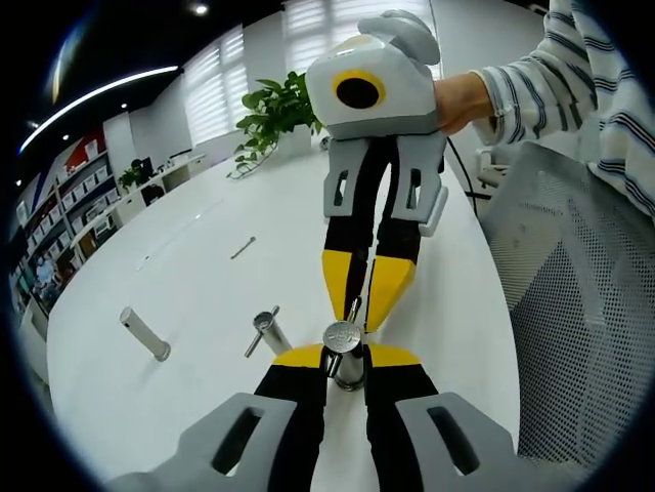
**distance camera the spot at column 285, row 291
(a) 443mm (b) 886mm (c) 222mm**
(c)

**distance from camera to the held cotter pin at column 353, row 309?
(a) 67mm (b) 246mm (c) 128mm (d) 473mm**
(c)

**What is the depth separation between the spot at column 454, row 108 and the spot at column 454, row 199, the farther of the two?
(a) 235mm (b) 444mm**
(a)

